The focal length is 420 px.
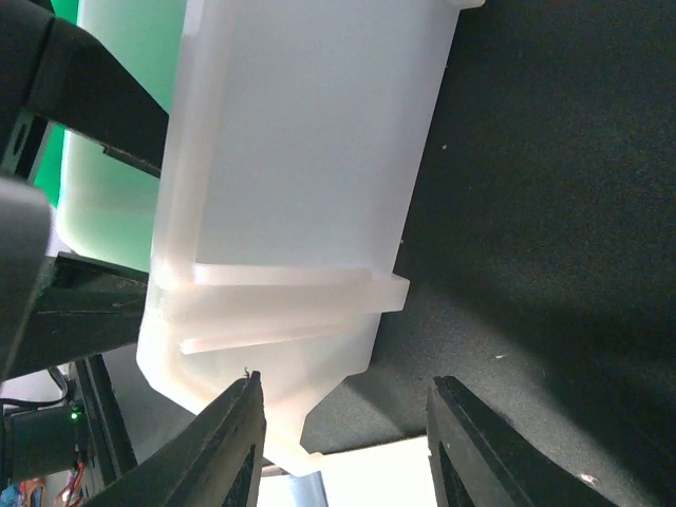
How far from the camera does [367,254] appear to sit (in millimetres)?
120

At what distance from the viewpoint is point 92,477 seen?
1.221ft

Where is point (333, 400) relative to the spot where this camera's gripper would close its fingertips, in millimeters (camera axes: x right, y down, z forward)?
(-3, 22, 61)

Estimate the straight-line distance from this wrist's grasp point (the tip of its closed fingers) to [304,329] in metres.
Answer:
0.020

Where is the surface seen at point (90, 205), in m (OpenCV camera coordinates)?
(-0.093, -0.019, 0.156)

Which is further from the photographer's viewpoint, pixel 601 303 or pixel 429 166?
pixel 429 166

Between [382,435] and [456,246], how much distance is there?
0.223 feet

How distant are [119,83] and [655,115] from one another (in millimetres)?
116

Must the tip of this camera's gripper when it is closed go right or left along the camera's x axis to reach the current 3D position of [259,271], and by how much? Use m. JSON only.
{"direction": "left", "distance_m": 0.019}

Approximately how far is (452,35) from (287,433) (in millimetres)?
128

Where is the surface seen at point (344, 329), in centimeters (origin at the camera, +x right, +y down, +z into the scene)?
(0.3, 2.2, 12.1)

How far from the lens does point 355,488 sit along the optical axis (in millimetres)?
142

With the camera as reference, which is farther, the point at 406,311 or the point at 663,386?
the point at 406,311

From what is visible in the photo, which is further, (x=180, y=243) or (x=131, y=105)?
(x=131, y=105)

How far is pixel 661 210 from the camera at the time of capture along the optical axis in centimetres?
8.4

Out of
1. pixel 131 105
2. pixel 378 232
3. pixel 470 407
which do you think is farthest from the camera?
pixel 378 232

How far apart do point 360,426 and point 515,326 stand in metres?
0.069

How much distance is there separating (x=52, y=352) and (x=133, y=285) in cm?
4.2

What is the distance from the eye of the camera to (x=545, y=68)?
4.03 inches

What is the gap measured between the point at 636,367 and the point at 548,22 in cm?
8.4

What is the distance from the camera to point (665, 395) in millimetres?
82

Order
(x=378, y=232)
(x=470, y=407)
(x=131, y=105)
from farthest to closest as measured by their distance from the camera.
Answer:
1. (x=378, y=232)
2. (x=131, y=105)
3. (x=470, y=407)

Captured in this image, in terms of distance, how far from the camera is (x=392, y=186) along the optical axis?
12.1 centimetres

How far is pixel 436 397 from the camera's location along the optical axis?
88 millimetres

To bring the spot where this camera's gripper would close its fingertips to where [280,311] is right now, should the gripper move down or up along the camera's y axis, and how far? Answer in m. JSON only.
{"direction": "up", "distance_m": 0.020}

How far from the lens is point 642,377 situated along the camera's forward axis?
0.085 m

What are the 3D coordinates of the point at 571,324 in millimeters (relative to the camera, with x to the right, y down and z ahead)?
(56, 16, 96)
